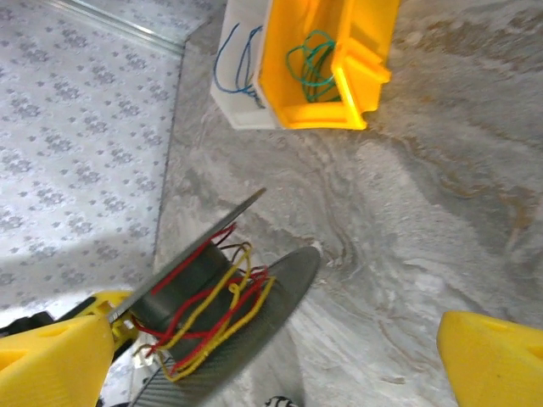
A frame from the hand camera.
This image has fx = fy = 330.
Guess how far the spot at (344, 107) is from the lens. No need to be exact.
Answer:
approximately 310 millimeters
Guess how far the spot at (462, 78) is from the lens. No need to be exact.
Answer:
approximately 270 millimeters
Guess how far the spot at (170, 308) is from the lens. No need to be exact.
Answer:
approximately 213 millimeters
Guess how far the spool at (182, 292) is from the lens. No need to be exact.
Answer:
approximately 215 millimeters
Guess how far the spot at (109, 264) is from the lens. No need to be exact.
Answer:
approximately 785 millimeters
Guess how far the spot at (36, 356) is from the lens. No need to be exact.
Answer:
approximately 68 millimeters
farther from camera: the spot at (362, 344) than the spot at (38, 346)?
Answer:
yep
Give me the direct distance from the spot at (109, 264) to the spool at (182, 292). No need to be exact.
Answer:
approximately 664 millimeters
